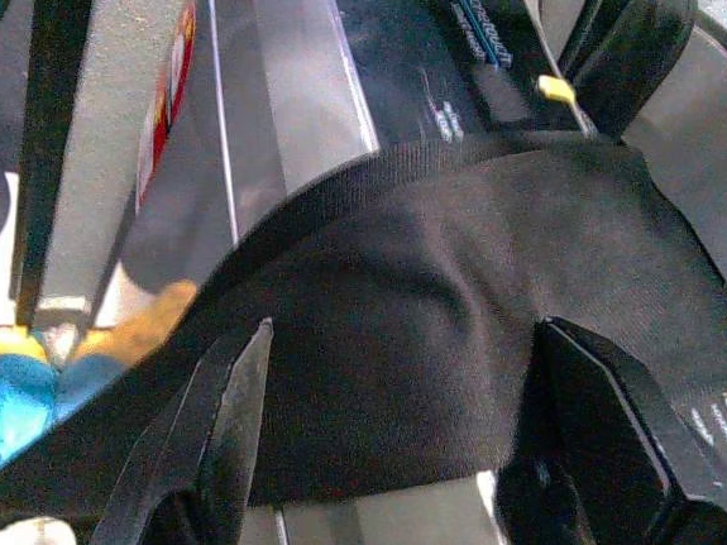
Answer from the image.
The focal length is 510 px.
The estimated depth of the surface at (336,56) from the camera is 15.1 cm.
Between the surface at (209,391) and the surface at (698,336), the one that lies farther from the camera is the surface at (698,336).
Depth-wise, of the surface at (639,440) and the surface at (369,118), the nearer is the surface at (639,440).
